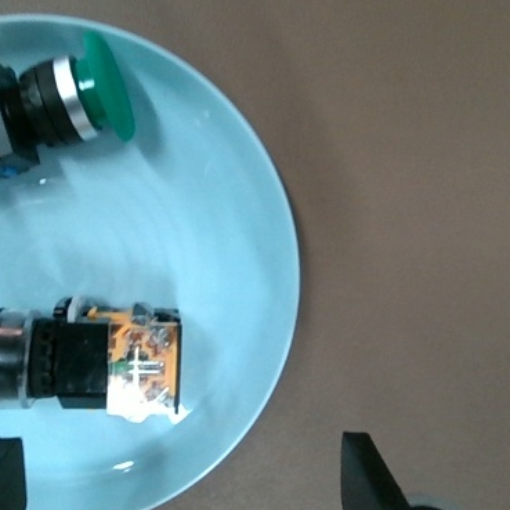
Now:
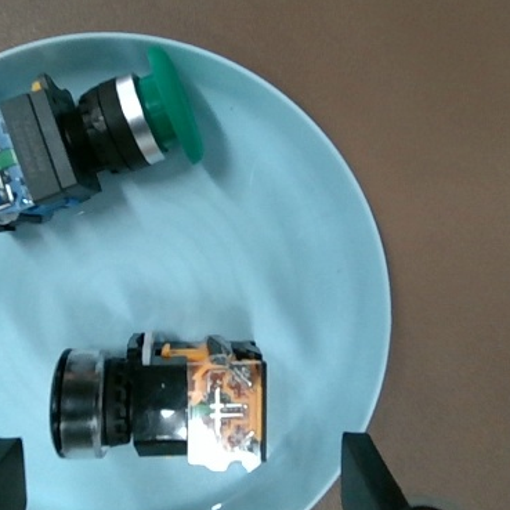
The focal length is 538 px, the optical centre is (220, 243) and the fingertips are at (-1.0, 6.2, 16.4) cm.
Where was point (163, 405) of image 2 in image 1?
[85, 360]
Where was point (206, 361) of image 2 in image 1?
[127, 321]
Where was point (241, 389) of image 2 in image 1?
[158, 348]
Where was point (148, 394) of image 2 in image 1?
[71, 349]
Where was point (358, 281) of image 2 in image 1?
[273, 257]
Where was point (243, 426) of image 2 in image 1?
[159, 382]
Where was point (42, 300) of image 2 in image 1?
out of view
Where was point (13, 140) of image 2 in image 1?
out of view
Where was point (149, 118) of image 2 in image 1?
[82, 97]
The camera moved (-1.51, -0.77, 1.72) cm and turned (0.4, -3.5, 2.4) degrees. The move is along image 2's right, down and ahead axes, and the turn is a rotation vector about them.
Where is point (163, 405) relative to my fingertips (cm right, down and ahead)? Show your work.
Match in image 1: (85, 360)
Lens distortion: small
Corrected for the turn = (85, 360) rotated by (-0.4, 3.5, -2.4) degrees = (124, 367)
Shift in x = 124 − 163 = -39 px
Pixels from centre = 124 − 220 = -96 px
Depth = (focal length × move right − pixels from centre × move ahead) / shift = (538 × (-1.51) − (-96) × 1.72) / (-39) = (-812.38 − (-165.12)) / (-39) = -647.26 / (-39) = 16.6 cm
Right of the camera = (x − centre x) × depth / focal length = (163 − 220) × 16.6 / 538 = -1.8 cm
Down from the camera = (y − centre y) × depth / focal length = (405 − 243) × 16.6 / 538 = 5.0 cm
From the fingertips = (right, down, depth) − fingertips = (-1.8, 5.0, 16.6) − (-1.0, 6.2, 16.4) = (-0.8, -1.2, 0.2) cm
Is that point where the fingertips would close? maybe
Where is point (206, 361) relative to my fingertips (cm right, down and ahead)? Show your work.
Match in image 1: (127, 321)
Lens distortion: small
Corrected for the turn = (127, 321) rotated by (-0.4, 3.5, -2.4) degrees = (164, 327)
Shift in x = 164 − 206 = -42 px
Pixels from centre = 164 − 220 = -56 px
Depth = (focal length × move right − pixels from centre × move ahead) / shift = (538 × (-1.51) − (-56) × 1.72) / (-42) = (-812.38 − (-96.32)) / (-42) = -716.06 / (-42) = 17.0 cm
Right of the camera = (x − centre x) × depth / focal length = (206 − 220) × 17.0 / 538 = -0.4 cm
Down from the camera = (y − centre y) × depth / focal length = (361 − 243) × 17.0 / 538 = 3.7 cm
From the fingertips = (right, down, depth) − fingertips = (-0.4, 3.7, 17.0) − (-1.0, 6.2, 16.4) = (0.6, -2.5, 0.6) cm
Is that point where the fingertips would close? no
